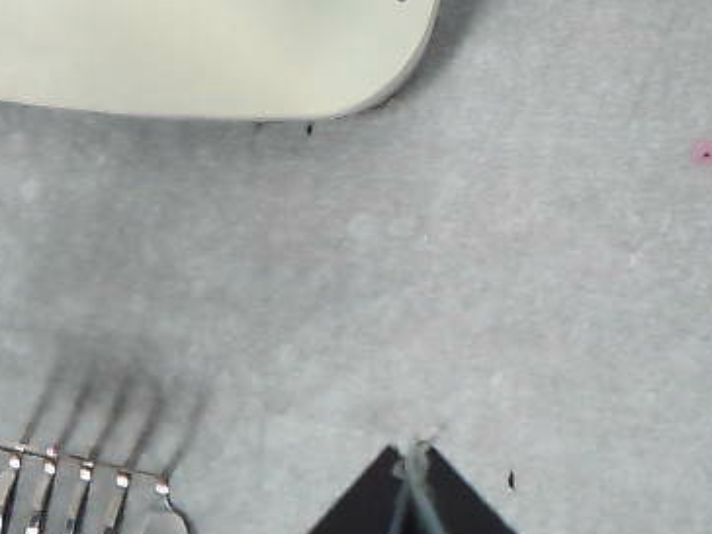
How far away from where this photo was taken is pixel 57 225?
409 mm

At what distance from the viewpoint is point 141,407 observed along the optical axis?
1.217ft

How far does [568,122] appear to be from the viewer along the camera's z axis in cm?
32.5

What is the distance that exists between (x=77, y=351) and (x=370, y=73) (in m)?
0.178

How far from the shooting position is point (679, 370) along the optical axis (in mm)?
290

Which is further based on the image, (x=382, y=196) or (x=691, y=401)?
(x=382, y=196)

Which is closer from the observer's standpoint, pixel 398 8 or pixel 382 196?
pixel 398 8

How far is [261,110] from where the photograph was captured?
1.115 feet

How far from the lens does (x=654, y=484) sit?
0.285m

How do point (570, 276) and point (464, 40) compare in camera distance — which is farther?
point (464, 40)

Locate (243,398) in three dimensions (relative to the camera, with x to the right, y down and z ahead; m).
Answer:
(-0.044, 0.052, 0.353)

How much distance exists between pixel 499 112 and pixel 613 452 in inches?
5.28

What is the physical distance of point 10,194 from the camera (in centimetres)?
42.4

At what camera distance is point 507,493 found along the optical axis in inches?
11.94

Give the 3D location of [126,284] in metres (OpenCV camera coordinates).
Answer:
(-0.098, 0.008, 0.388)

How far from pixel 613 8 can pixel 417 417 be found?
0.555ft

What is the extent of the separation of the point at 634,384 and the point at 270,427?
5.51 inches

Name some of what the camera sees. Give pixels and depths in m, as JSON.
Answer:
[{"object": "toaster", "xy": [173, 4], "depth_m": 0.263}, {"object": "rack", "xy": [55, 523], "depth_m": 0.374}]
